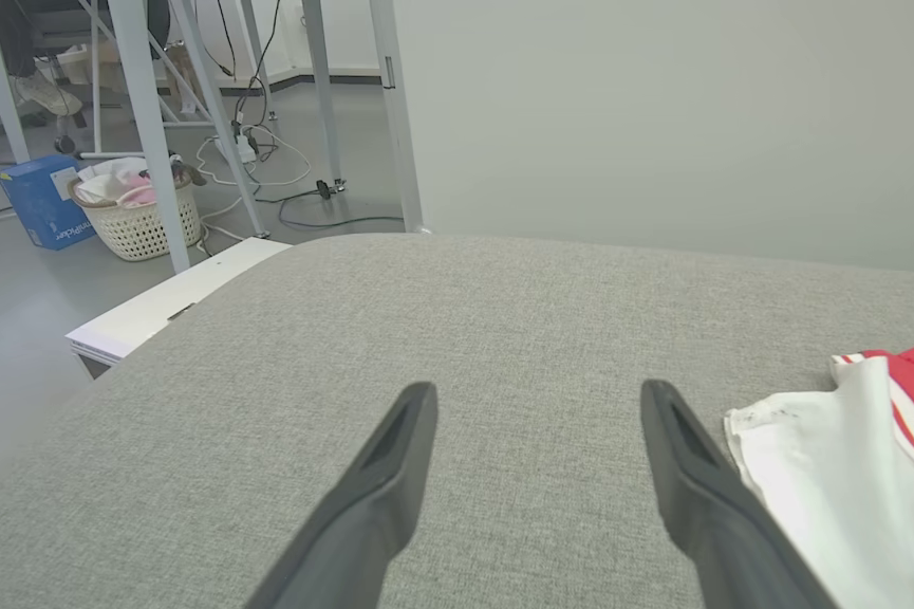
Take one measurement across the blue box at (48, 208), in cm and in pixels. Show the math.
Physical span ≈ 21.4 cm
Opposite edges: (34, 159), (60, 249)
Apparent span = sqrt((60 - 34)^2 + (249 - 159)^2) = 94 px
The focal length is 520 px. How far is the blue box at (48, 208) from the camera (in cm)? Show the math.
Distance = focal length * physical span / apparent span = 520 * 21.4 / 94 = 118.4 cm
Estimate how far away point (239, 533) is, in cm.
20.5
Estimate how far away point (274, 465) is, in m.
0.231
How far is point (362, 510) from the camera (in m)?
0.074
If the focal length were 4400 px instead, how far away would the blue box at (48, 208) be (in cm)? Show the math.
Distance = focal length * physical span / apparent span = 4400 * 21.4 / 94 = 1001.7 cm
